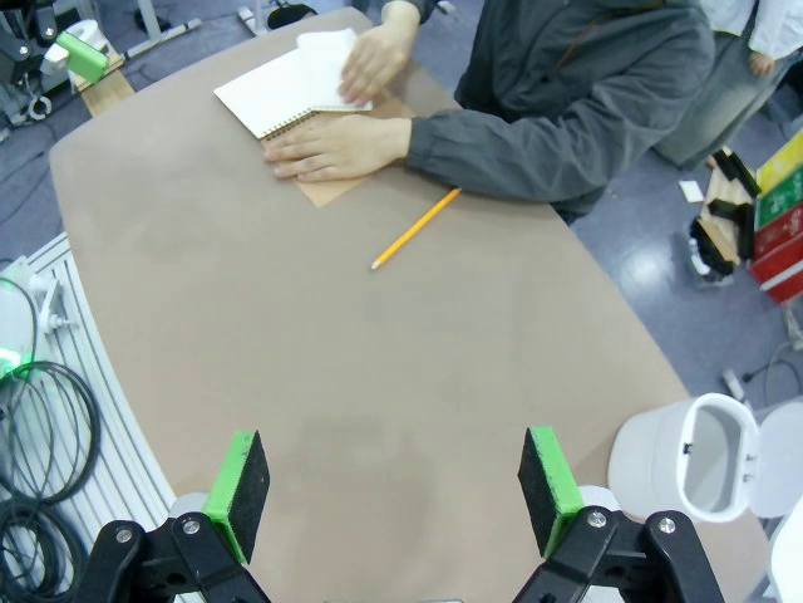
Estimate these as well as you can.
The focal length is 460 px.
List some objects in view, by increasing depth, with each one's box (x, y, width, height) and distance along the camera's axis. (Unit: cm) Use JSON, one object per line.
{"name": "green box", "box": [55, 31, 54, 53], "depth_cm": 18.1}
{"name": "white plastic container", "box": [609, 393, 194, 130], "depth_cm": 44.9}
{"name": "brown paper sheet", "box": [260, 94, 155, 113], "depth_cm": 62.9}
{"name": "red box", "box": [750, 206, 53, 97], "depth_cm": 160.2}

